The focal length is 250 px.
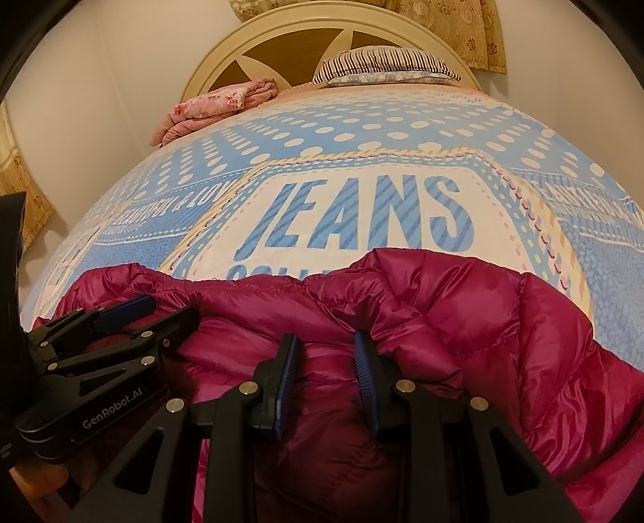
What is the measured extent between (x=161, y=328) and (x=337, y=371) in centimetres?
10.0

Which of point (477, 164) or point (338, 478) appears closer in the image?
point (338, 478)

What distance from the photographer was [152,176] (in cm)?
44.8

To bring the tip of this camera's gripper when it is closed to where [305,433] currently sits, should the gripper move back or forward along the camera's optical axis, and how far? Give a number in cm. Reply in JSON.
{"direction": "back", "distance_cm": 4.4}

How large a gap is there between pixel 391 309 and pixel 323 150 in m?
0.250

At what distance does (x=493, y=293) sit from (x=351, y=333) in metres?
0.070

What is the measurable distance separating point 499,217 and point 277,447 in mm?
199

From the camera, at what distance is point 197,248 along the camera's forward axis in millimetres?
200

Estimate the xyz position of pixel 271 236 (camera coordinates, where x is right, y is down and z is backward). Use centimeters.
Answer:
(-4.1, -3.2, -18.7)

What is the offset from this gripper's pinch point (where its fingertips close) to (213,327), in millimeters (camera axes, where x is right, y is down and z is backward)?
(-69, -6, -9)

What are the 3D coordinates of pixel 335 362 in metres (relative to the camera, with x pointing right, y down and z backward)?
(0.005, 0.040, -0.111)

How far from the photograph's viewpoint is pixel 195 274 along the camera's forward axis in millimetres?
178

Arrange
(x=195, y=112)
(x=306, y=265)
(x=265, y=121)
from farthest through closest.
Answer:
(x=195, y=112) > (x=265, y=121) > (x=306, y=265)

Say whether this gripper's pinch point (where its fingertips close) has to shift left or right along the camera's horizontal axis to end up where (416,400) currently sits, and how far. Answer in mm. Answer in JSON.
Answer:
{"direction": "right", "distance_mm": 27}

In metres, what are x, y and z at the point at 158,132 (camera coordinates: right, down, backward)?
(-0.754, -0.658, -0.785)

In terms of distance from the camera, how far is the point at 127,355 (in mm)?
88

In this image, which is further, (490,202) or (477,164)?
(477,164)

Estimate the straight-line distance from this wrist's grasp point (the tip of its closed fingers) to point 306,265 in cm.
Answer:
5.5

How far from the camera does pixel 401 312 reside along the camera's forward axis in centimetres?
10.8

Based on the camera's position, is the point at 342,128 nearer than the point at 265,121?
Yes

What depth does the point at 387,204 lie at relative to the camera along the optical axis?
184mm

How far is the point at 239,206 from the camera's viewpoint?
0.759 feet

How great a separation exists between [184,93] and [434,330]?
1756 millimetres

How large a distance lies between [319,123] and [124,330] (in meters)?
0.418

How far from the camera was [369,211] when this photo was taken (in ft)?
0.598

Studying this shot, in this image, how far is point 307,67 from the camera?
3.043 ft

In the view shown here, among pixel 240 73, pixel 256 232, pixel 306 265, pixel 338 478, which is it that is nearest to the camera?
pixel 338 478
